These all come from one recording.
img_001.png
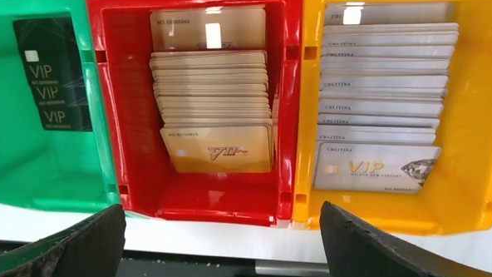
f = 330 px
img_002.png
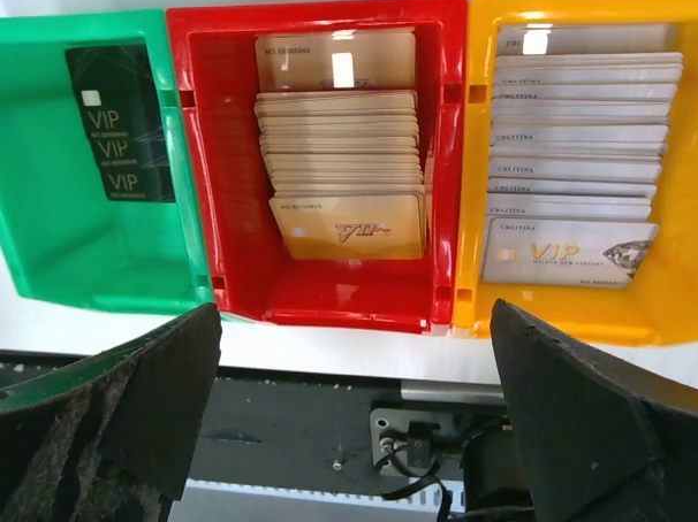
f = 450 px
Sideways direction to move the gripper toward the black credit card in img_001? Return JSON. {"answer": "left"}
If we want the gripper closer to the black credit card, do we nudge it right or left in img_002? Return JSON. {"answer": "left"}
